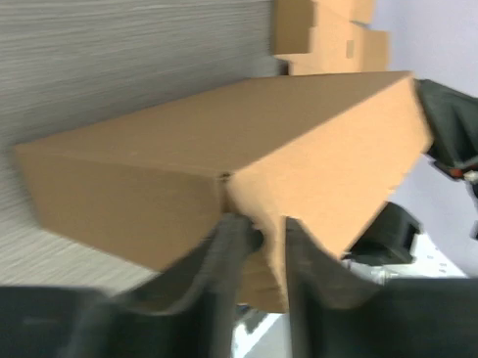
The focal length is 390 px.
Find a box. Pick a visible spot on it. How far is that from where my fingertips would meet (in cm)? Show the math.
Where the fingertips would meet: pixel (258, 222), depth ≈ 14.9 cm
Box: pixel (247, 134), depth ≈ 19.3 cm
Forward = object depth - fingertip depth = 19.3 - 14.9 = 4.4 cm
Right of the fingertips ≈ -0.7 cm
Down from the fingertips ≈ -3.9 cm
Distance = √(forward² + right² + down²) = √(4.4² + (-0.7)² + (-3.9)²) = 5.9 cm
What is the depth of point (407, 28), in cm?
70.9
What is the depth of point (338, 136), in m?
0.21
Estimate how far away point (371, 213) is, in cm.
23.4
